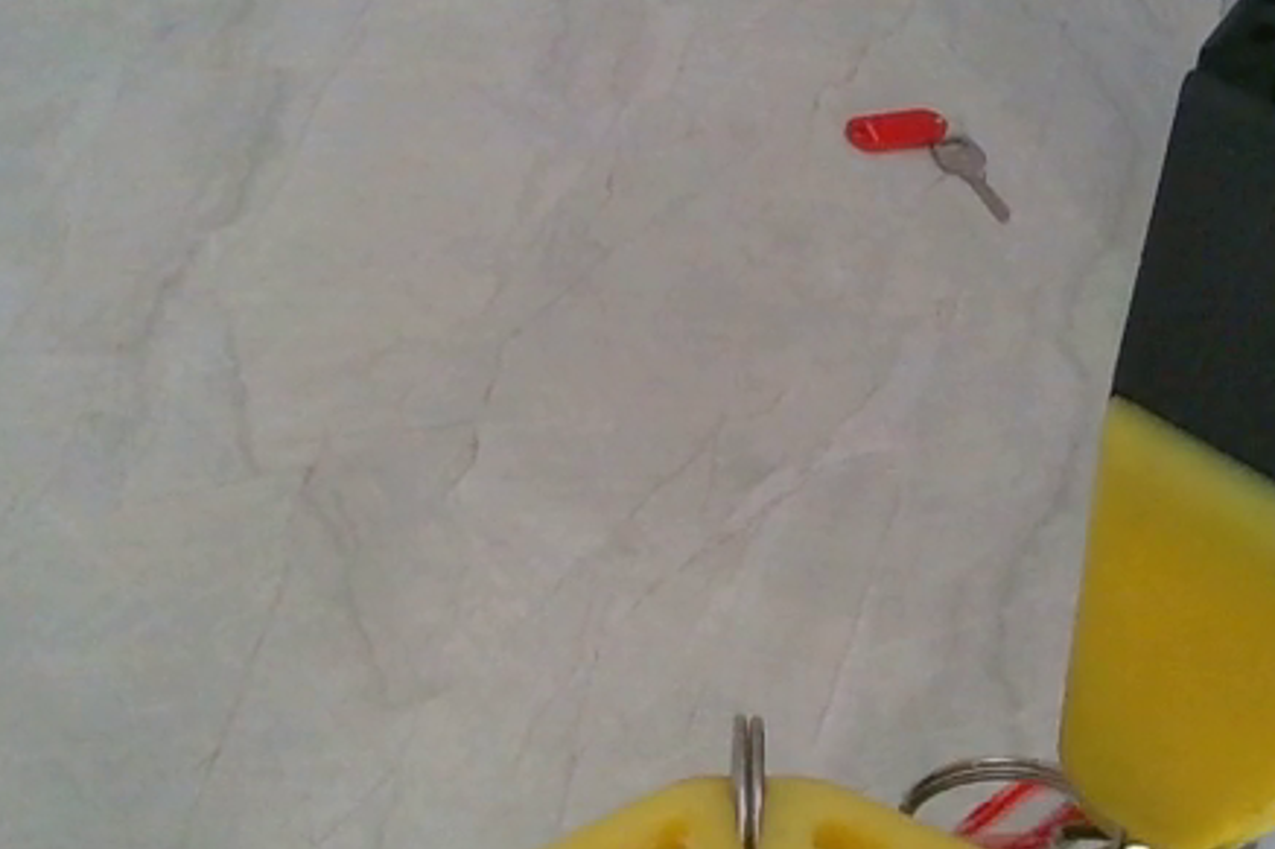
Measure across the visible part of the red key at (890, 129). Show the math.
True span: about 4.7 cm
Endpoints: (847, 129), (946, 129)
Span in the image = 946 - 847 = 99 px
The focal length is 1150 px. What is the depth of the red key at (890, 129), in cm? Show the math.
Distance from the camera = focal length * true span / span in the image = 1150 * 4.7 / 99 = 54.6 cm
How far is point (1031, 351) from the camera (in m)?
0.462
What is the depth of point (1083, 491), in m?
0.426
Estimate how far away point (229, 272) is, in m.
0.418
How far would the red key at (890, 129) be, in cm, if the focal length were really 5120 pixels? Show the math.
Distance from the camera = focal length * true span / span in the image = 5120 * 4.7 / 99 = 243.1 cm
